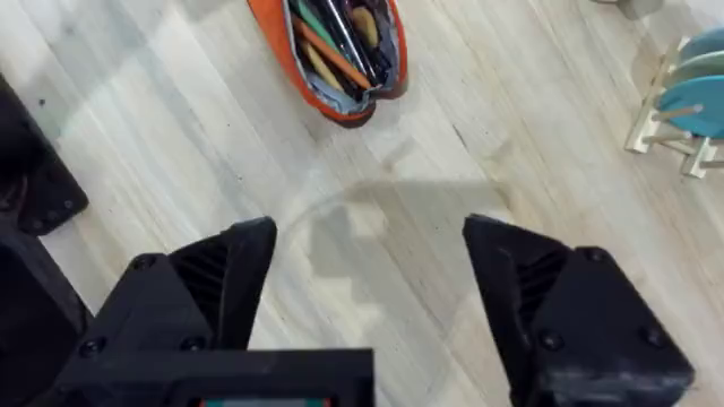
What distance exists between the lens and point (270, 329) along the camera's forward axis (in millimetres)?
462

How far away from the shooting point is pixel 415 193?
0.452m

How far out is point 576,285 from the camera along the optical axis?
0.411 feet

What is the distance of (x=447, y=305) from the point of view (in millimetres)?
459

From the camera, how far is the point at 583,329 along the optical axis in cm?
11.1

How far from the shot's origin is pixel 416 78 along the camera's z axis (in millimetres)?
445

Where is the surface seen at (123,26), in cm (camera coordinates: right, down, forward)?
(-26.1, -18.4, 44.4)

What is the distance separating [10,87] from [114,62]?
11.7cm

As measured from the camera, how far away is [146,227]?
1.499ft

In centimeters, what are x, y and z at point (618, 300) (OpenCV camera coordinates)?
(7.3, 3.0, 12.0)

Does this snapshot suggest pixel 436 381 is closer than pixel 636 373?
No

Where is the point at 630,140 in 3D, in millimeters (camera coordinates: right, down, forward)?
(280, -61, 439)

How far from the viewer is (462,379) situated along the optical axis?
0.463 meters

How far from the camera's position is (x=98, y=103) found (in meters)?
0.449

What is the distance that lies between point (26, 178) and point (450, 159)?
454 mm

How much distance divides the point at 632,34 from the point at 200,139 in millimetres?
477

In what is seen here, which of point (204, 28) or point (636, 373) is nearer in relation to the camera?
point (636, 373)

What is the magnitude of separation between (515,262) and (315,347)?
1.214ft

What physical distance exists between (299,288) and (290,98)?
0.209m

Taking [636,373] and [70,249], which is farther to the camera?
[70,249]

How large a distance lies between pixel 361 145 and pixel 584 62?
0.254 metres
